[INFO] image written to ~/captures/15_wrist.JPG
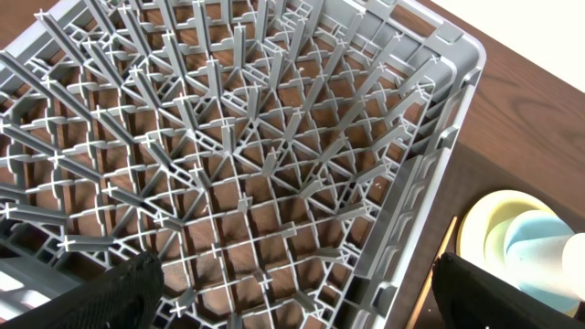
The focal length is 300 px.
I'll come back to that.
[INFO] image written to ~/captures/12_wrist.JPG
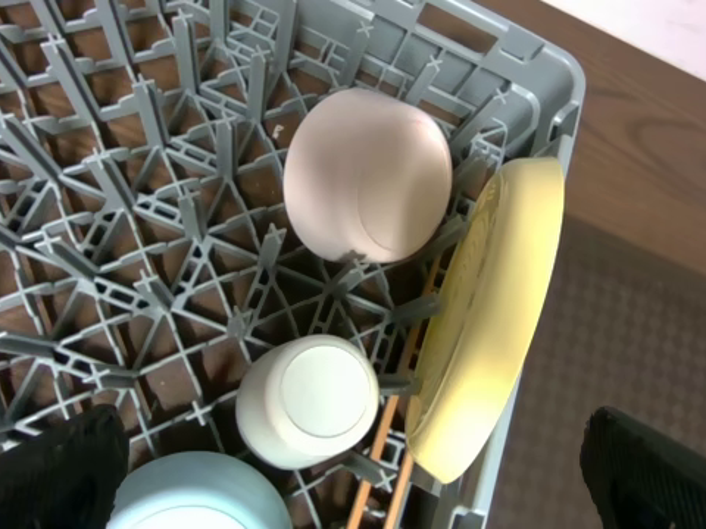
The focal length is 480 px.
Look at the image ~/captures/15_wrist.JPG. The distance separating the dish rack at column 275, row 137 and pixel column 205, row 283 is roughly 19.3cm.
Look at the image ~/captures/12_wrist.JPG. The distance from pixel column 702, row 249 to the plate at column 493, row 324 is 40.6cm.
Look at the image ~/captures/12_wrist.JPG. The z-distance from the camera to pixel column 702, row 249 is 47.3cm.
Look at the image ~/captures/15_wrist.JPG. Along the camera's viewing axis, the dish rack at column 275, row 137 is 38.6cm out.
